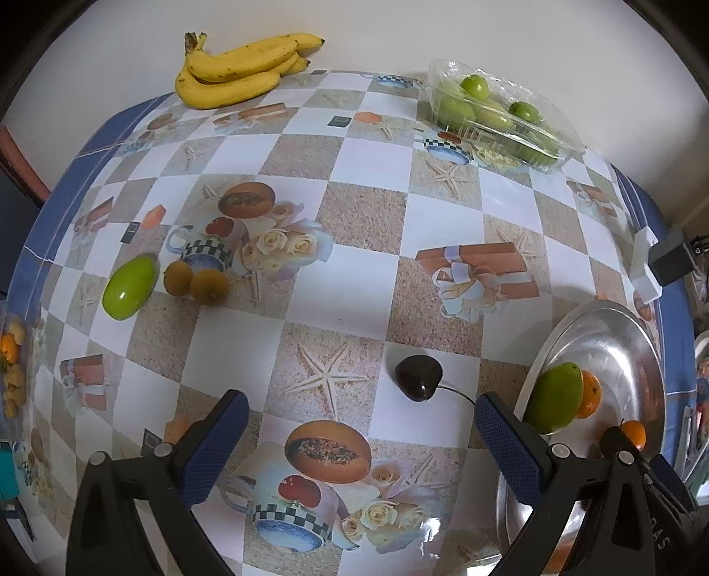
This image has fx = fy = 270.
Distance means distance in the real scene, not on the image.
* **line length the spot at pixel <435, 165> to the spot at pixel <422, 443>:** 0.23 m
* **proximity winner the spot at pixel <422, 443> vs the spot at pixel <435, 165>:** the spot at pixel <422, 443>
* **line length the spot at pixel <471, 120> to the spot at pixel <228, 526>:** 0.41 m
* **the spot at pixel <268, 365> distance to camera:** 0.16 m
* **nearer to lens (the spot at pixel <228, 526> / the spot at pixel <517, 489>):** the spot at pixel <517, 489>
